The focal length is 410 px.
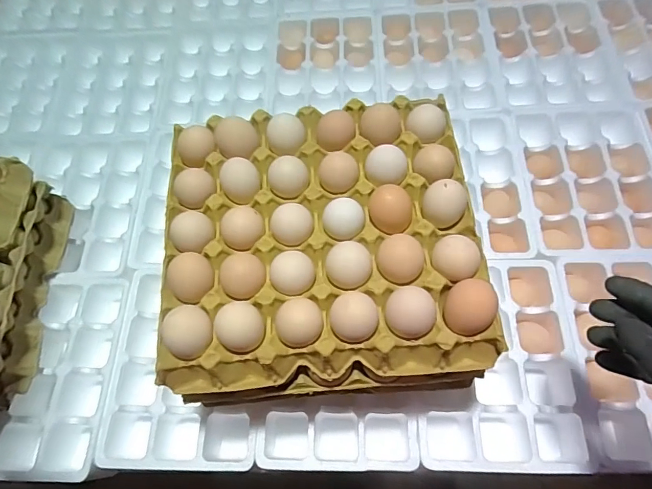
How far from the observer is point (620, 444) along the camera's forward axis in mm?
493

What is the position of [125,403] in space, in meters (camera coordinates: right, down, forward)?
(-0.246, 0.195, 0.493)

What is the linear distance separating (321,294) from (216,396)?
0.461ft

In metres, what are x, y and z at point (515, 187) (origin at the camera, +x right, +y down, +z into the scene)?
(0.267, -0.079, 0.579)

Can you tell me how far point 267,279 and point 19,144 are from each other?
0.551 metres

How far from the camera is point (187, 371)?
35.3 cm

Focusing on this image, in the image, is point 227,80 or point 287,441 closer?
point 287,441

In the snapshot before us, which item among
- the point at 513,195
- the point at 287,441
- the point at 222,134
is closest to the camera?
the point at 222,134

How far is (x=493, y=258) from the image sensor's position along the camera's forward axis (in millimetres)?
541

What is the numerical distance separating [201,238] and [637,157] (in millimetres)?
618

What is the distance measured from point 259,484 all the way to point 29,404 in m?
0.866

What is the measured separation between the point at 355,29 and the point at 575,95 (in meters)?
0.378

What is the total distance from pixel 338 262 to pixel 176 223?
0.508ft

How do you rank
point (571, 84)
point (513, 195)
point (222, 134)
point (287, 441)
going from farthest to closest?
point (571, 84) → point (513, 195) → point (287, 441) → point (222, 134)

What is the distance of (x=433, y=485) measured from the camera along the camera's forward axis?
1160 millimetres

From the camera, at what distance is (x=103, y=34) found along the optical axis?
2.479 feet

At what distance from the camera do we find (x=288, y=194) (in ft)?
1.317

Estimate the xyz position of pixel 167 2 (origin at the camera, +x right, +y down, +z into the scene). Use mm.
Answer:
(-302, -460, 780)

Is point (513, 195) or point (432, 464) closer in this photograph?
point (432, 464)

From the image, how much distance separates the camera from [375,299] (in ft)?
1.141

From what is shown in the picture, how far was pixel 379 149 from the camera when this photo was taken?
399 mm

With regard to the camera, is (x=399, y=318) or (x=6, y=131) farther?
(x=6, y=131)

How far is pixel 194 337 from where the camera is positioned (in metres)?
0.348
